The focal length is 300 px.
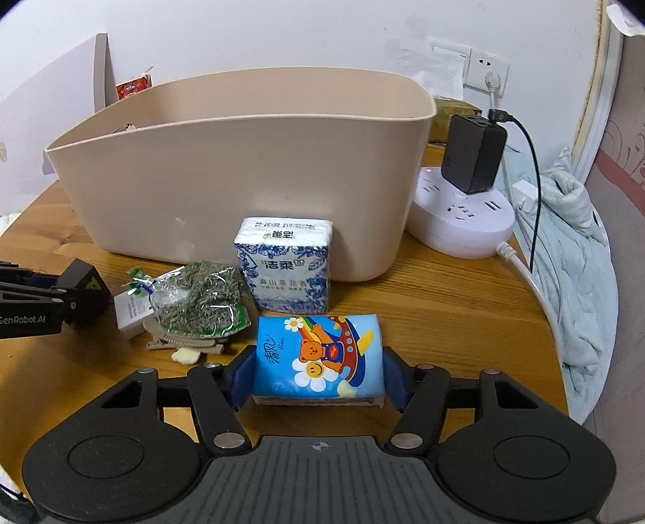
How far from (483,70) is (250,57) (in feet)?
1.625

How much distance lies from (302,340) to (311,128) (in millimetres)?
95

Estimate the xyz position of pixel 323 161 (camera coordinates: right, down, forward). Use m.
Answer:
(0.001, -0.056, 0.131)

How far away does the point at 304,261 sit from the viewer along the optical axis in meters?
0.152

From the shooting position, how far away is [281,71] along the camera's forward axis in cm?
26.3

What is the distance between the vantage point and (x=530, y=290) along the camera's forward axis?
21.0cm

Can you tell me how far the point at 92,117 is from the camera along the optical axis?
0.198 meters

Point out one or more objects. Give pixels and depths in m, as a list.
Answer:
- bin (242, 176): 0.141 m
- cartoon tissue pack (318, 355): 0.132 m

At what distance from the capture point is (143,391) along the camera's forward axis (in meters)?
0.072

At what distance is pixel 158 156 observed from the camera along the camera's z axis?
0.436 ft

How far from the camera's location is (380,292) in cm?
20.9

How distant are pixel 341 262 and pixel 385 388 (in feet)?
0.291

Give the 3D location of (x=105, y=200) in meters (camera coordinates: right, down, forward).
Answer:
(-0.154, -0.060, 0.168)

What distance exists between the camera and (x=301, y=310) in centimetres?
18.9

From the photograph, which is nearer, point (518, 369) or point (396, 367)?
point (396, 367)

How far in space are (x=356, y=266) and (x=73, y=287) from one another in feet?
0.667

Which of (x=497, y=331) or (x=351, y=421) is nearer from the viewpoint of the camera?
(x=351, y=421)
